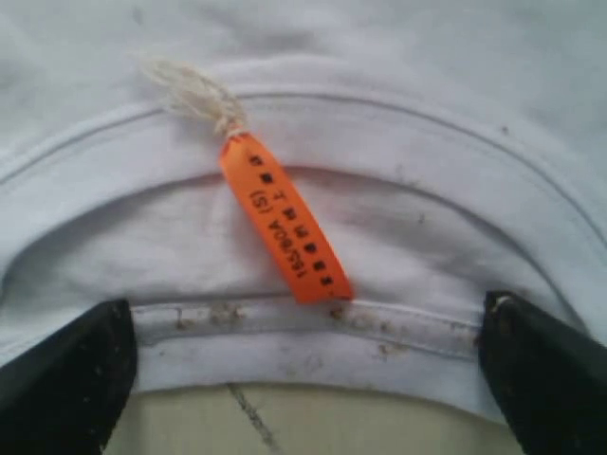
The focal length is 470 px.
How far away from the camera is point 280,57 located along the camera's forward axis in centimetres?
10.9

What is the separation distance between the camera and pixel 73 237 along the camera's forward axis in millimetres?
112

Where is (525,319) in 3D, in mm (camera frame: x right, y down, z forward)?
(47, 24, 99)

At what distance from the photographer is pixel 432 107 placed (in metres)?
0.111

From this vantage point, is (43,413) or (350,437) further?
(350,437)

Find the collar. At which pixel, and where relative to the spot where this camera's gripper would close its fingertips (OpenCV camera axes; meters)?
(313, 326), offset (0.001, -0.002, -0.003)

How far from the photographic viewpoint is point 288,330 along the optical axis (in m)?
0.117

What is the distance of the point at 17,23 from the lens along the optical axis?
4.25 inches

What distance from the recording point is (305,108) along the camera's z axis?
10.9cm

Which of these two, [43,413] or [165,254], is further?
[165,254]

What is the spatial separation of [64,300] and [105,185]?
3.1 centimetres

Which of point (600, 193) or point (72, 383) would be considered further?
point (600, 193)

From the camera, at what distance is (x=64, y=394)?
8.9 centimetres

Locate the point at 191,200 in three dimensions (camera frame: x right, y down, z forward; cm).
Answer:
(-2.6, -0.1, 11.2)

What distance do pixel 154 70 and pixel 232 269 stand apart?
0.050 m

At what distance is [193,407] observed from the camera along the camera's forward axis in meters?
0.125

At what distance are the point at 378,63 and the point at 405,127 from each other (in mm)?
16

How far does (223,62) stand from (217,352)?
0.071 m
